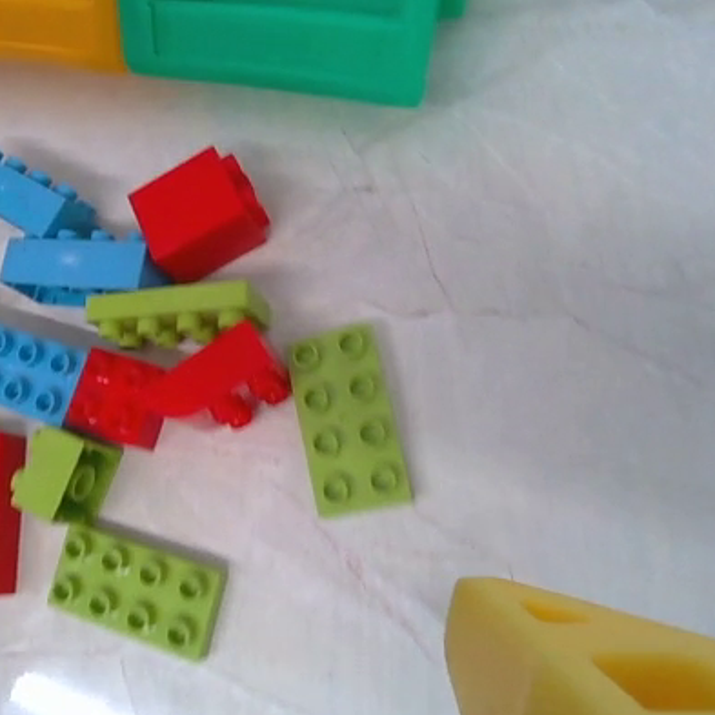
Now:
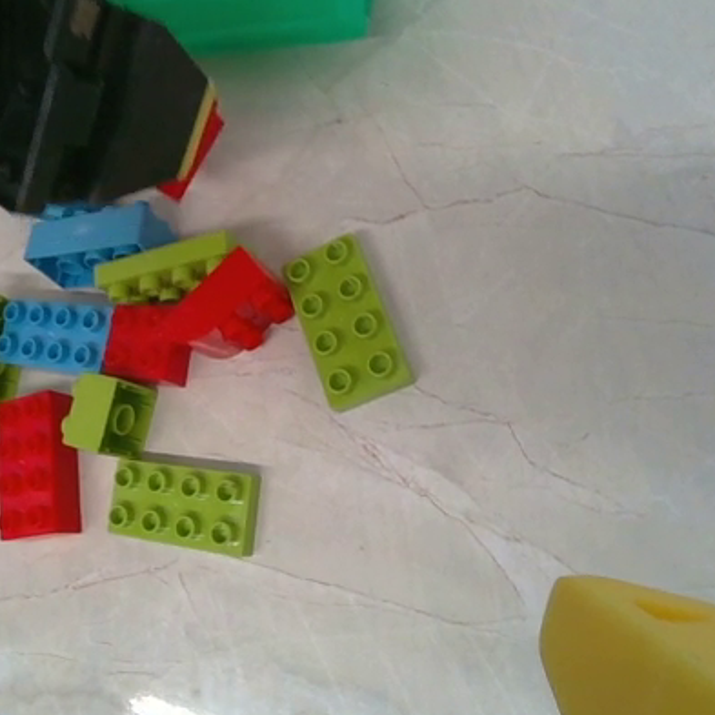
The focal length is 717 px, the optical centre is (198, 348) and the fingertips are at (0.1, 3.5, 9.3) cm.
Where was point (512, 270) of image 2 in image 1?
[537, 399]
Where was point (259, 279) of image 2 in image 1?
[262, 361]
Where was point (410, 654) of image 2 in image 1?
out of view
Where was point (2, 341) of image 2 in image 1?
out of view
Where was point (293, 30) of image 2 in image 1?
[340, 83]
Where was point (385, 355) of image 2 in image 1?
[388, 470]
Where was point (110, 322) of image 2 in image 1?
[81, 369]
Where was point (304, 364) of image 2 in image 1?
[294, 457]
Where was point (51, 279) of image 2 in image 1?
[19, 295]
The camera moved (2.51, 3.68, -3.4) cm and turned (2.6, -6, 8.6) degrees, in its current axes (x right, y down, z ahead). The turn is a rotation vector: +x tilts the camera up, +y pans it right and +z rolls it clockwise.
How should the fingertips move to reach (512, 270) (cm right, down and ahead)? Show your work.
In image 1: (537, 399)
Lens distortion: small
Corrected for the turn = (537, 399) rotated by (-2.6, 6, -8.6) degrees = (642, 375)
Parallax in x = 642 - 512 = 130 px
Pixels from centre = 642 - 198 = 444 px
Depth = (focal length × move right - pixels from centre × move ahead) / parallax = (717 × 2.51 - 444 × (-3.4)) / 130 = (1799.67 - (-1509.6)) / 130 = 3309.27 / 130 = 25.5 cm
Right of the camera = (x - centre x) × depth / focal length = (512 - 198) × 25.5 / 717 = 11.2 cm
Down from the camera = (y - centre y) × depth / focal length = (270 - 348) × 25.5 / 717 = -2.8 cm
Offset = (right, down, depth) - fingertips = (11.2, -2.8, 25.5) - (0.1, 3.5, 9.3) = (11.1, -6.3, 16.2) cm
Would the fingertips close on that exact spot? no
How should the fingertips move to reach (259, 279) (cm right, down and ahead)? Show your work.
In image 1: (262, 361)
Lens distortion: small
Corrected for the turn = (262, 361) rotated by (-2.6, 6, -8.6) degrees = (342, 378)
Parallax in y = 378 - 279 = 99 px
Pixels from centre = 378 - 348 = 30 px
Depth = (focal length × move down - pixels from centre × move ahead) / parallax = (717 × 3.68 - 30 × (-3.4)) / 99 = (2638.56 - (-102)) / 99 = 2740.56 / 99 = 27.7 cm
Right of the camera = (x - centre x) × depth / focal length = (259 - 198) × 27.7 / 717 = 2.4 cm
Down from the camera = (y - centre y) × depth / focal length = (279 - 348) × 27.7 / 717 = -2.7 cm
Offset = (right, down, depth) - fingertips = (2.4, -2.7, 27.7) - (0.1, 3.5, 9.3) = (2.3, -6.2, 18.4) cm
Would the fingertips close on that exact spot? no
